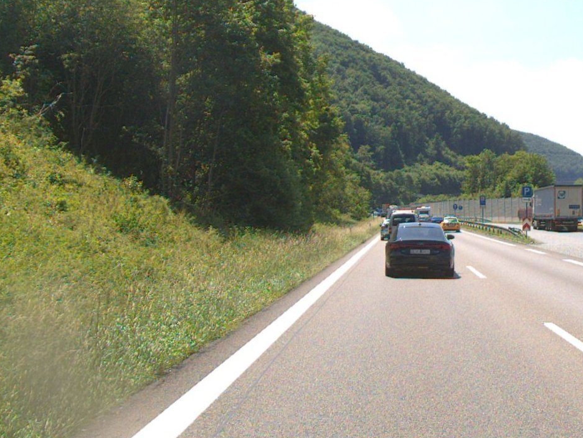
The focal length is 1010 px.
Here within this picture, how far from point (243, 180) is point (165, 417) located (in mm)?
38166

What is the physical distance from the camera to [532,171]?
6054 centimetres

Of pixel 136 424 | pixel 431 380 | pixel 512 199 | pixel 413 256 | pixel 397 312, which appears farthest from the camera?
pixel 512 199

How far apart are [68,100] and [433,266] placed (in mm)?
28503

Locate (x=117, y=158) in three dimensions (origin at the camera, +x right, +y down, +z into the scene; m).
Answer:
(-8.37, -2.83, 50.45)

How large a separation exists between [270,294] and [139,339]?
351 inches

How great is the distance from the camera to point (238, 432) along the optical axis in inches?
287

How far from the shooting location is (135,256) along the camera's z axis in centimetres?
2231

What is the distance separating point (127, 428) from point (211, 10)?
4037 cm

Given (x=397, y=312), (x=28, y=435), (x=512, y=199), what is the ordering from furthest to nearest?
(x=512, y=199), (x=397, y=312), (x=28, y=435)

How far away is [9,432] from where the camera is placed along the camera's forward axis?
6.61 meters

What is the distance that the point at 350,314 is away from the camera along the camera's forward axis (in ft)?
53.3

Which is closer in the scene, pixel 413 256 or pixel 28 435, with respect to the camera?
pixel 28 435

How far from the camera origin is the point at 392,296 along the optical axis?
66.5 feet

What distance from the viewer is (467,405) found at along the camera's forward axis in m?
8.25

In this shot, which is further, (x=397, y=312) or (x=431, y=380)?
(x=397, y=312)

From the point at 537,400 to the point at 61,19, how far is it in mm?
44143

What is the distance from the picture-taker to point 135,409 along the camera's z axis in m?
8.33

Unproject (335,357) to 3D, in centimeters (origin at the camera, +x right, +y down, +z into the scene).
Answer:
(49, 147, 1123)

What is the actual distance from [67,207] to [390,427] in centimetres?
1997

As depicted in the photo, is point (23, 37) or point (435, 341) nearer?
point (435, 341)

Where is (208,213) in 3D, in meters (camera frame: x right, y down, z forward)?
(-3.61, -0.25, 45.64)

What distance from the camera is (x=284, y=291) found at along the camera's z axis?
20.5 metres
